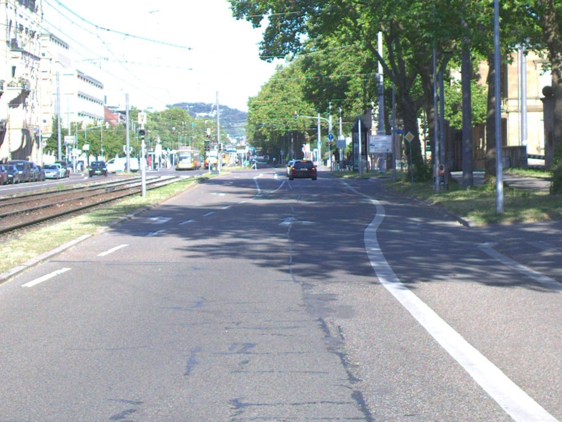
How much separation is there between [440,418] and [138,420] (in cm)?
179

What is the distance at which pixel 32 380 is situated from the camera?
1107 centimetres

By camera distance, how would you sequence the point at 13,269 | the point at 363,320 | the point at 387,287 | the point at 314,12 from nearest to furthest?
the point at 363,320
the point at 387,287
the point at 13,269
the point at 314,12

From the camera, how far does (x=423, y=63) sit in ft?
236

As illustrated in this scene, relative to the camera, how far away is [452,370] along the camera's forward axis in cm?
1163

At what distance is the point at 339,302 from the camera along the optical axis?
17438 millimetres

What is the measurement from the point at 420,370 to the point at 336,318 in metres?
3.86

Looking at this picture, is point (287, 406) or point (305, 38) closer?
point (287, 406)

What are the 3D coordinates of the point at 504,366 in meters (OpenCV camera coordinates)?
(1.68, 1.16, 12.05)

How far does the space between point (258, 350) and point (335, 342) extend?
88 centimetres

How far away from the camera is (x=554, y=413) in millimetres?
9768

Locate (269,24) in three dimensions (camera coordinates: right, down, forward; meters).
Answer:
(-0.56, -8.83, 76.03)

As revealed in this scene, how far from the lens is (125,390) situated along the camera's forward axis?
34.8 ft

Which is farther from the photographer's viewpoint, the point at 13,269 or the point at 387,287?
the point at 13,269

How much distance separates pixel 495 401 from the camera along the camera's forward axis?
10.2 metres

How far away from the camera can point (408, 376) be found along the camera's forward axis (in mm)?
11374

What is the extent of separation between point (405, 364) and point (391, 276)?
9.05m

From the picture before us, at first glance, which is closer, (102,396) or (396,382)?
(102,396)

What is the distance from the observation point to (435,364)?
39.1ft

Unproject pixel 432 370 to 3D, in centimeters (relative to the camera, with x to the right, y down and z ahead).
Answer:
(111, 116, 1169)

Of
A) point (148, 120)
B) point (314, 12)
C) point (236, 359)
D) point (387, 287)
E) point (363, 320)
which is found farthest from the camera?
point (314, 12)

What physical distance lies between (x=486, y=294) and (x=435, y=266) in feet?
15.1

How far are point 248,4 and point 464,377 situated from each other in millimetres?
66706
